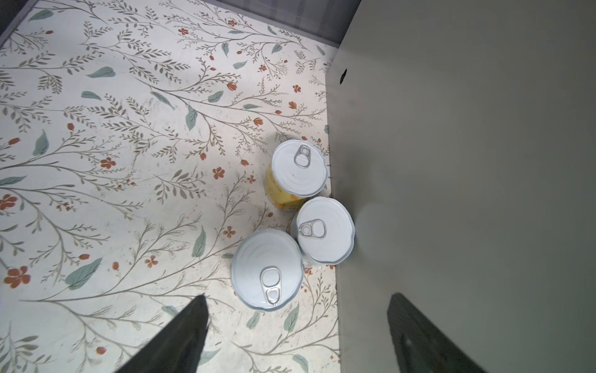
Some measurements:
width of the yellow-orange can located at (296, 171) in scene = 7 centimetres.
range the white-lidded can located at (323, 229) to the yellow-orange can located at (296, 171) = 7 centimetres.
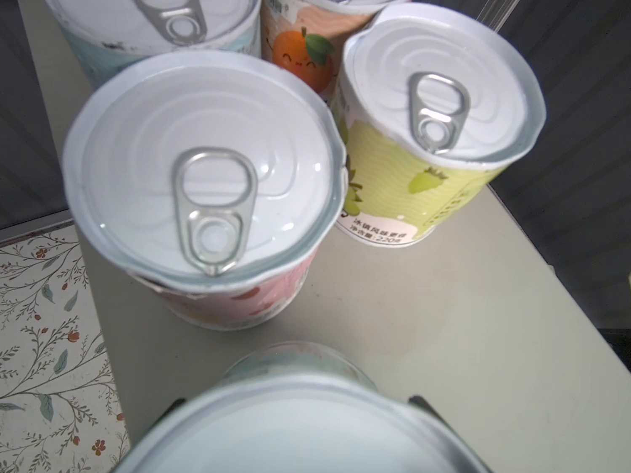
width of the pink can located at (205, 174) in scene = 7 centimetres.
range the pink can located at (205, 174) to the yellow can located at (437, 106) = 8 centimetres.
